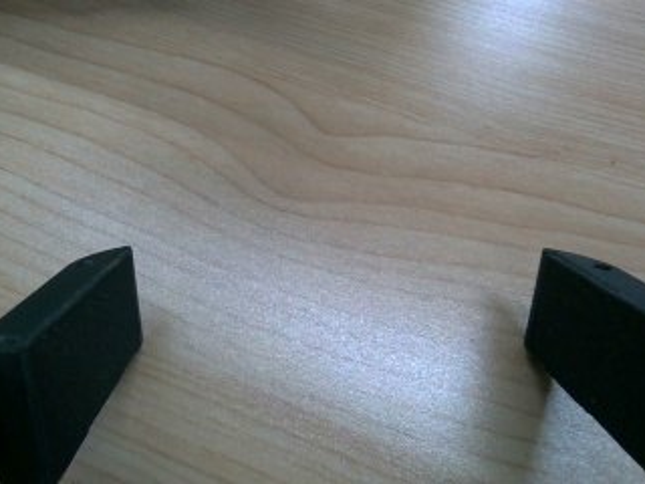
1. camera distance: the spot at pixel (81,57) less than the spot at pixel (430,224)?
No.
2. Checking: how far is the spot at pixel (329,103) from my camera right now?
16.9 cm.
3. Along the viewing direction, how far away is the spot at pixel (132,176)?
14.9 cm.
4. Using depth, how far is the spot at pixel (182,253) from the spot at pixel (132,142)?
4.9 cm.
